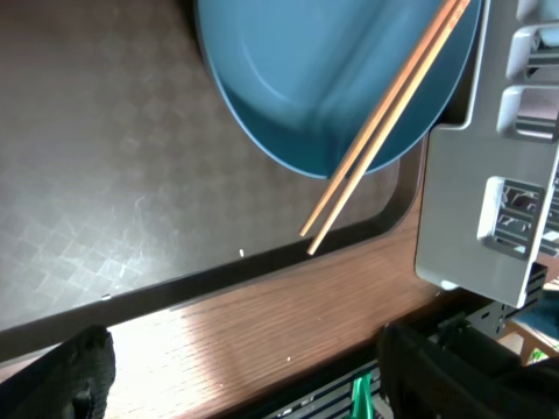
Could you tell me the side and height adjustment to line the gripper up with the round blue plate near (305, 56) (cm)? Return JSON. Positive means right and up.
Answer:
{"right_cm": 4.3, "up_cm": 5.3}
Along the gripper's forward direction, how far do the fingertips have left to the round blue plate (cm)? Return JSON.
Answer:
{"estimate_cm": 20.3}
